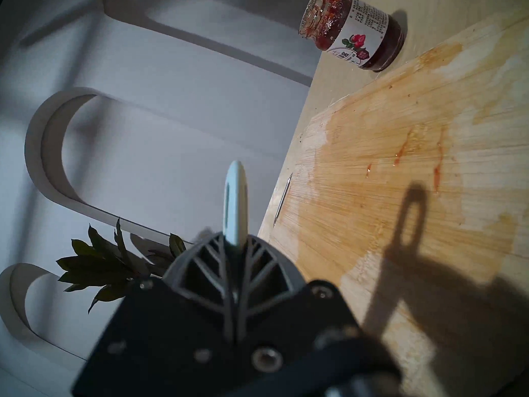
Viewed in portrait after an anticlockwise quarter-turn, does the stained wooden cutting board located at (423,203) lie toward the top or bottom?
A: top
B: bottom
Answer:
A
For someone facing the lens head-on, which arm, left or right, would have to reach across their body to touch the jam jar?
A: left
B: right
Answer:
B
